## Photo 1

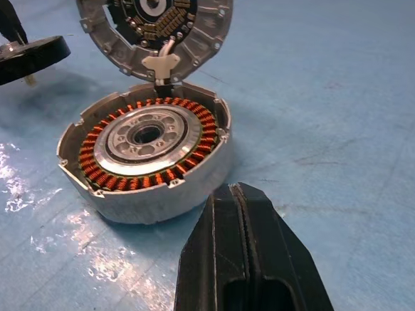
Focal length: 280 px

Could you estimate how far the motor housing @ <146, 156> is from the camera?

about 14.9 centimeters

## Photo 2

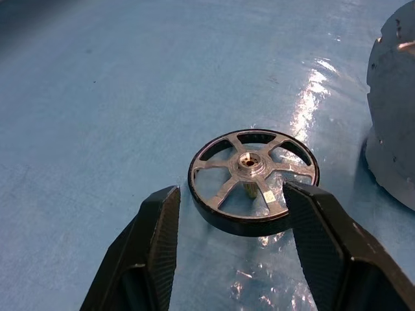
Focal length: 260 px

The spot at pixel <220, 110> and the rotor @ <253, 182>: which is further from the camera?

the spot at pixel <220, 110>

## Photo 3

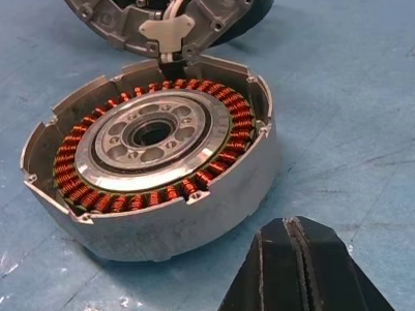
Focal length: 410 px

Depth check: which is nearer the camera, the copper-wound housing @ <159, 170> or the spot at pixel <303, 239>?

the spot at pixel <303, 239>

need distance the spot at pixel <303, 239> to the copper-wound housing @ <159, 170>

about 7.9 centimeters

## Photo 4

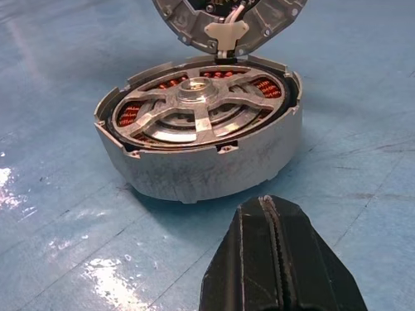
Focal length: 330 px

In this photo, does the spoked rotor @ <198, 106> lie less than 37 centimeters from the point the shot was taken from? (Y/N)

Y

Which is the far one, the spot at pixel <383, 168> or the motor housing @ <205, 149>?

the spot at pixel <383, 168>

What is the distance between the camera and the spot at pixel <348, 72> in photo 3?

about 21.3 centimeters

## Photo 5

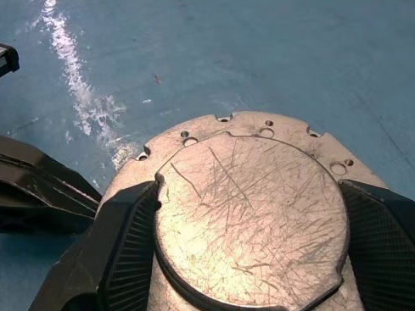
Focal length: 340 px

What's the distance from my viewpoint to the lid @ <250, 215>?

about 9.4 centimeters

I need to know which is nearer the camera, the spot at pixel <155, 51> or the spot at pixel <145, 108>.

the spot at pixel <145, 108>

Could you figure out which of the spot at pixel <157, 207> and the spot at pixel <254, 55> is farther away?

the spot at pixel <254, 55>

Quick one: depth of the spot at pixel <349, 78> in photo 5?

about 20.6 centimeters

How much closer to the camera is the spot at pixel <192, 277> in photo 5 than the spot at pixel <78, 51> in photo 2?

21.7 centimeters

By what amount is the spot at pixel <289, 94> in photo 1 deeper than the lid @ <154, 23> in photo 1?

about 4.1 centimeters

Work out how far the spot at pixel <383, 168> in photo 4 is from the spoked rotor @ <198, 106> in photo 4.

about 9.0 centimeters

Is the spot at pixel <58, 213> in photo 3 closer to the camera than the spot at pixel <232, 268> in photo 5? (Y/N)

N

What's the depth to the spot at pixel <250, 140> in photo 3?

about 15.4 centimeters

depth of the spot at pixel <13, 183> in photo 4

about 18.4 centimeters

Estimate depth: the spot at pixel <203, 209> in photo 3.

about 13.5 centimeters

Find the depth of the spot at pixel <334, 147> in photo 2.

about 20.6 centimeters

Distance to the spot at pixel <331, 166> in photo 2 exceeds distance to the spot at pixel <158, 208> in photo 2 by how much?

about 11.5 centimeters

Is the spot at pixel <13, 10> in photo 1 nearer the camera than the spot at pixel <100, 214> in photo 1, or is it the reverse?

the spot at pixel <100, 214> in photo 1

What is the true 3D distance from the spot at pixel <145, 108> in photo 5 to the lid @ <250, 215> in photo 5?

about 11.3 centimeters

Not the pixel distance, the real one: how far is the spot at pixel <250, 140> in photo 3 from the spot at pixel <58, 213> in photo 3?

about 7.2 centimeters

